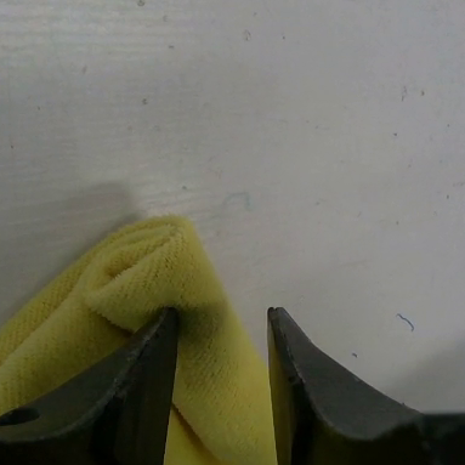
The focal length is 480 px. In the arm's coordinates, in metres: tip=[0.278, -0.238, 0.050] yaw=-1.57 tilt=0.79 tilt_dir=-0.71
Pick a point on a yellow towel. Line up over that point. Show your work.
Yellow towel: at (151, 266)
Going straight down, the gripper lands at: (207, 301)
Offset right in the picture ≈ -0.018 m
Offset up in the picture ≈ 0.015 m
Picture right, in the arm's axes = (cos(yaw), sin(yaw)) = (cos(-1.57), sin(-1.57)) = (0.001, -1.000)
Picture up, in the arm's axes = (-sin(yaw), cos(yaw)) = (1.000, 0.001)
Move = offset right * picture right + offset up * picture up = -0.018 * (0.001, -1.000) + 0.015 * (1.000, 0.001) = (0.015, 0.018) m
New position = tip + move = (0.278, -0.238) + (0.015, 0.018) = (0.293, -0.220) m
Distance to move = sqrt(0.015^2 + 0.018^2) = 0.023 m
Lined up to begin with (within 0.02 m)? 0.023 >= 0.02, so no
